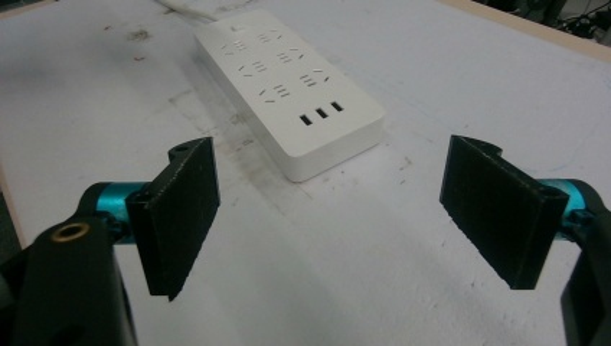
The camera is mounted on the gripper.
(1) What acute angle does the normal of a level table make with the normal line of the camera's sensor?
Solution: Approx. 39°
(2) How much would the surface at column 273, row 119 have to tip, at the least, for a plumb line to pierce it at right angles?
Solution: Approx. 1°
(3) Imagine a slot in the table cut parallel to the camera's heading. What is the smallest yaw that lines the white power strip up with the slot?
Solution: Approx. 30°
